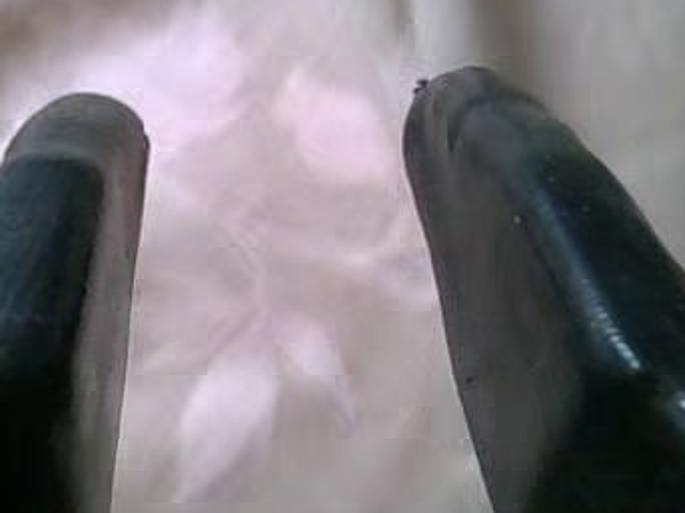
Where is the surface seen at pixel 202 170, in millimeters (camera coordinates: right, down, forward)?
(-30, -18, 165)

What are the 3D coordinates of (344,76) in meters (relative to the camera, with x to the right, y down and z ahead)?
(0.000, -0.037, 0.163)

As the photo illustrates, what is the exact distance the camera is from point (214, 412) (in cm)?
15.4

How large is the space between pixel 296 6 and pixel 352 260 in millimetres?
58

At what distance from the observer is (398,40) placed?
0.162m

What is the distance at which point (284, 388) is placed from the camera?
15.2 centimetres

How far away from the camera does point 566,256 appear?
0.064 m

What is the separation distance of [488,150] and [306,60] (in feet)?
0.314

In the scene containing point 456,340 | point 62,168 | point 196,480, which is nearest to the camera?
point 62,168

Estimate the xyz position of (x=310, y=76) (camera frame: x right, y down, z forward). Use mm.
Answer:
(-7, -38, 165)

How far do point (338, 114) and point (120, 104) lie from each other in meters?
0.073

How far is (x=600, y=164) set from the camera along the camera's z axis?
0.074m

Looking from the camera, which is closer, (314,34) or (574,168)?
(574,168)

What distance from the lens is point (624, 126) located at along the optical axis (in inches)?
6.09

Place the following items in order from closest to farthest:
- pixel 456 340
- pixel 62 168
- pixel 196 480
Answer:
pixel 62 168 → pixel 456 340 → pixel 196 480

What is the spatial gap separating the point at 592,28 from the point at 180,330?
9.9 centimetres

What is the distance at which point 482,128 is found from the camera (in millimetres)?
82

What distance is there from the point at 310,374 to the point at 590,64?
7.9 cm

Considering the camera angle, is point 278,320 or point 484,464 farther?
point 278,320

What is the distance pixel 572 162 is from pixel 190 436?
10.4 cm

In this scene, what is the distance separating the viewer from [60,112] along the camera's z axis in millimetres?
85

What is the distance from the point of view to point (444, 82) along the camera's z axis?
0.324 feet

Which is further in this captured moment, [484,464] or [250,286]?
[250,286]
